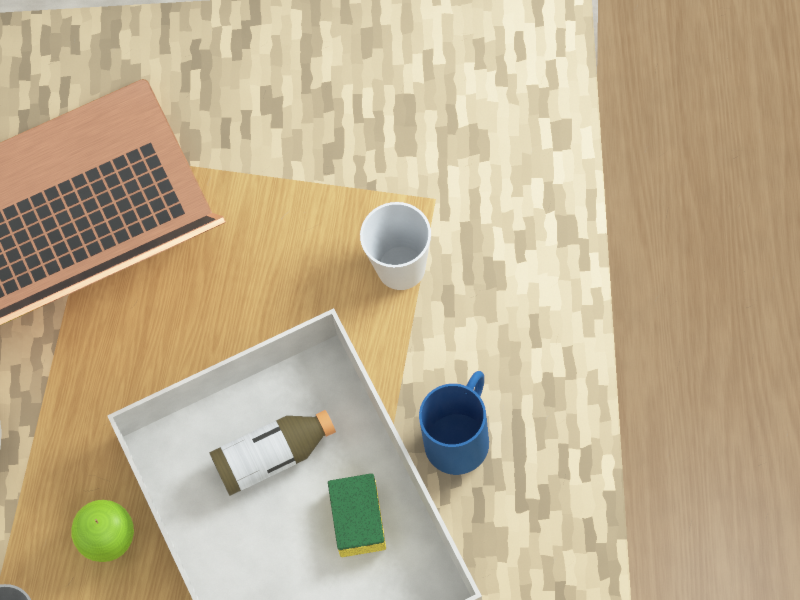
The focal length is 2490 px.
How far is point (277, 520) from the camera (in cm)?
298.3
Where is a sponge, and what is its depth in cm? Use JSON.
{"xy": [356, 515], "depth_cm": 294.0}
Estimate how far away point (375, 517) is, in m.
2.937
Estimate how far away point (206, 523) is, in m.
2.988
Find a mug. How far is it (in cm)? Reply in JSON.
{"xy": [455, 426], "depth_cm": 301.2}
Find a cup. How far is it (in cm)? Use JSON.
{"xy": [397, 243], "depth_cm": 309.7}
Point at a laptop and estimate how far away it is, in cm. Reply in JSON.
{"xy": [92, 198], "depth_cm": 314.8}
